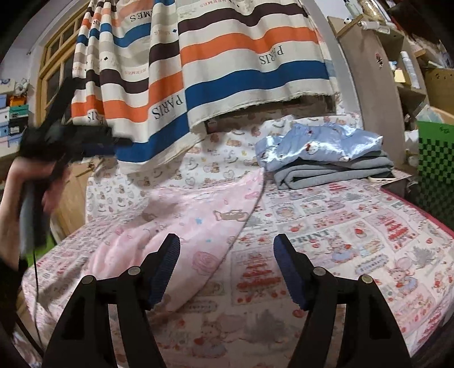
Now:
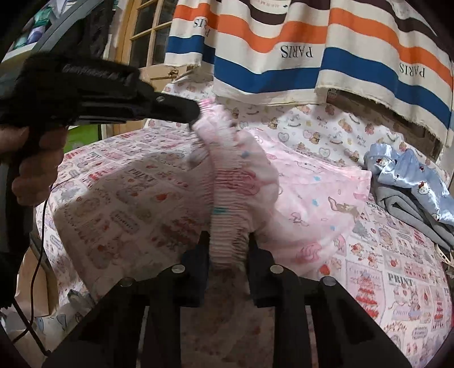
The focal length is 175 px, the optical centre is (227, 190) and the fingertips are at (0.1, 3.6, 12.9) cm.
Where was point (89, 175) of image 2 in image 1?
[56, 272]
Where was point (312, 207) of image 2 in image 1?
[196, 226]
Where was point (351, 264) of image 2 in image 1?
[238, 252]
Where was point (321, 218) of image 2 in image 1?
[204, 231]
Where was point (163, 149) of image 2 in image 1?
[100, 236]
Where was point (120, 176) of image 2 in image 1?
[76, 266]
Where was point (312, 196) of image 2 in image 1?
[196, 217]
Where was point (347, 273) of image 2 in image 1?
[232, 261]
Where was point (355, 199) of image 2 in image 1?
[245, 200]
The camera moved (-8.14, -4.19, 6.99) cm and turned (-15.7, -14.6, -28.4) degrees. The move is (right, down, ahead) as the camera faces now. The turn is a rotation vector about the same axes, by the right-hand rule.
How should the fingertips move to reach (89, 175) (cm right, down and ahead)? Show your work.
In image 1: (56, 272)
Lens distortion: too large to triangulate
Depth by eye: about 20.5 cm
Right of the camera: about -21.1 cm
Down from the camera: about -2.4 cm
From the fingertips = (right, down, depth) - fingertips = (-21.1, -2.4, 20.5) - (0.1, 3.6, 12.9) = (-21.2, -6.0, 7.6) cm
Between the fingers? no
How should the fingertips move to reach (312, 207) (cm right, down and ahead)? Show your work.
In image 1: (196, 226)
Lens distortion: too large to triangulate
Depth by eye: about 18.1 cm
Right of the camera: about 9.7 cm
Down from the camera: about 1.8 cm
From the fingertips = (right, down, depth) - fingertips = (9.7, 1.8, 18.1) - (0.1, 3.6, 12.9) = (9.6, -1.8, 5.2) cm
Between the fingers? no
